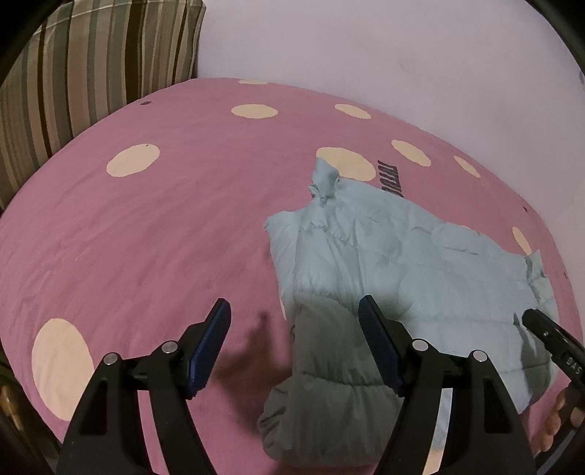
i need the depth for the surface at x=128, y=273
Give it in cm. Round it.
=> roughly 16 cm
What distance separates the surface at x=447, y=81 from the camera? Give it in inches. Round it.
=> roughly 17 in
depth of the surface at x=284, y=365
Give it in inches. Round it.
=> roughly 6 in
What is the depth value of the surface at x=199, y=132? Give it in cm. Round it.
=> roughly 33 cm
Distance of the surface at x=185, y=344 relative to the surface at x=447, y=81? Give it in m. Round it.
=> roughly 0.82 m
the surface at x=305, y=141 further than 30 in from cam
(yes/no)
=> no
